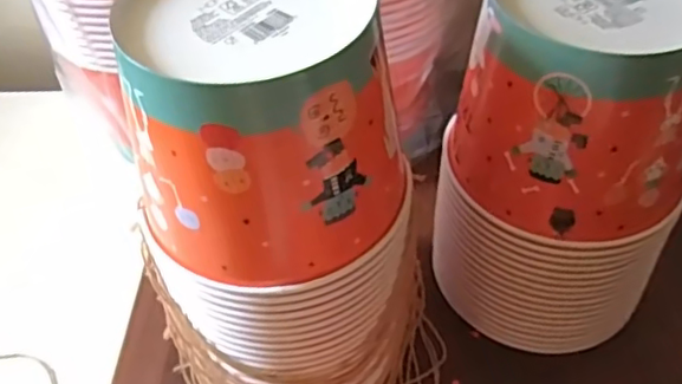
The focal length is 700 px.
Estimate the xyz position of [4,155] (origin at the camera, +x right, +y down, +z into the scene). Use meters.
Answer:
(-0.360, -0.039, 0.737)

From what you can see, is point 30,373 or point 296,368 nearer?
point 296,368

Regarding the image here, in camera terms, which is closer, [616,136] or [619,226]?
[616,136]

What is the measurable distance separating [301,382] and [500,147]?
19.7 centimetres

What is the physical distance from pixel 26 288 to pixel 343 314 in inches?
13.33

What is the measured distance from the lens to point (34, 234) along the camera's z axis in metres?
0.670

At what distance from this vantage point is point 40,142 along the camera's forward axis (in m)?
0.745

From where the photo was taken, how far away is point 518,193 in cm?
43.4

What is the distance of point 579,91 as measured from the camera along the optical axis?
1.221ft

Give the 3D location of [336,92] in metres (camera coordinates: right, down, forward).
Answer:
(-0.002, -0.046, 0.321)

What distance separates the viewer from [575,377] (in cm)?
52.6

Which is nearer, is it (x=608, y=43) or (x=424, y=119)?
(x=608, y=43)

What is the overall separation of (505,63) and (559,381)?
0.842 feet

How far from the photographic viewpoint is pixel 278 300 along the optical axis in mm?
387

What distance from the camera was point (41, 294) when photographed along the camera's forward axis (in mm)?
607

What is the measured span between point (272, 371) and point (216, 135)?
0.621ft

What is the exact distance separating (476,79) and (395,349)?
0.666 feet

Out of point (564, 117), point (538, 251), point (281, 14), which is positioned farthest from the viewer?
point (538, 251)

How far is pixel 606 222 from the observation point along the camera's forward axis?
42.8 cm

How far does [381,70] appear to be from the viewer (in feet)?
1.148

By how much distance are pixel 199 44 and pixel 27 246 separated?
418 mm

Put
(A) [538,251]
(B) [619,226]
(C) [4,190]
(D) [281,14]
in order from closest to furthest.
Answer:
(D) [281,14]
(B) [619,226]
(A) [538,251]
(C) [4,190]

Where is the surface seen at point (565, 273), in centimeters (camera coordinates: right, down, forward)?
(16.7, 6.1, 52.2)
